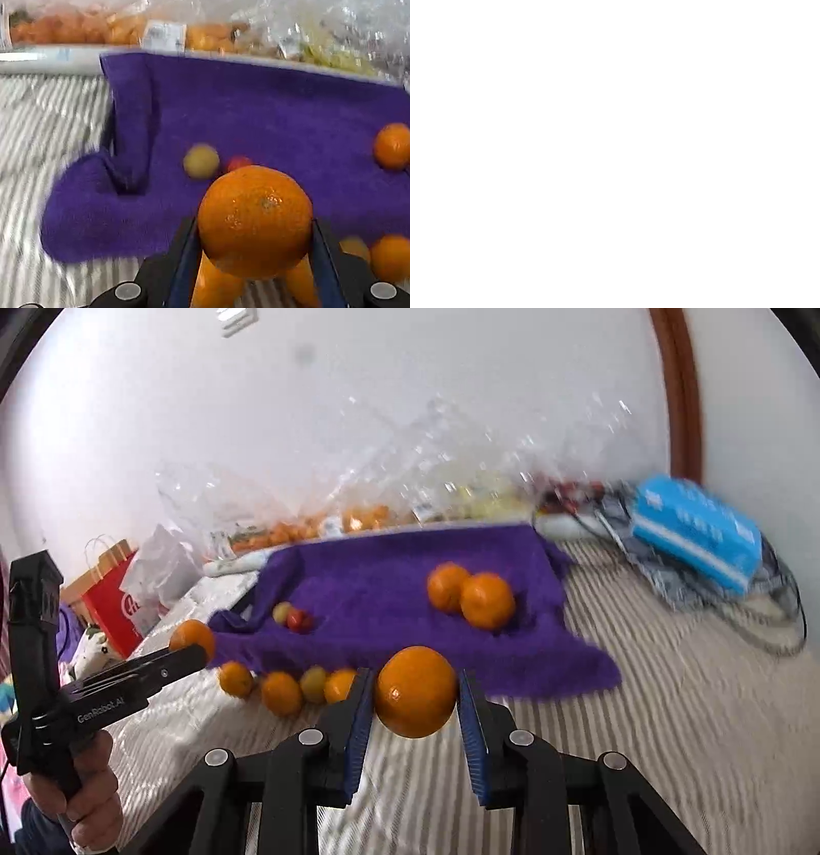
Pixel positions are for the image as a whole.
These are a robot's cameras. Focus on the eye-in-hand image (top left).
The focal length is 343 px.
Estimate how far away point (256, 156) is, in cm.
28.2
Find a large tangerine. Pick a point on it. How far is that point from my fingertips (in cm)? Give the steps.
Where the fingertips would meet: pixel (251, 227), depth ≈ 13.1 cm
Large tangerine: pixel (255, 223), depth ≈ 10.5 cm
Ahead = object depth - fingertip depth = 10.5 - 13.1 = -2.6 cm
Right of the fingertips ≈ 0.1 cm
Down from the fingertips ≈ -0.8 cm
Straight-line distance = √(ahead² + right² + down²) = √((-2.6)² + 0.1² + (-0.8)²) = 2.7 cm
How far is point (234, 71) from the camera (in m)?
0.35
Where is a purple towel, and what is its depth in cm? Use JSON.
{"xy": [288, 120], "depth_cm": 34.0}
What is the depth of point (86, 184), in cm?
17.4
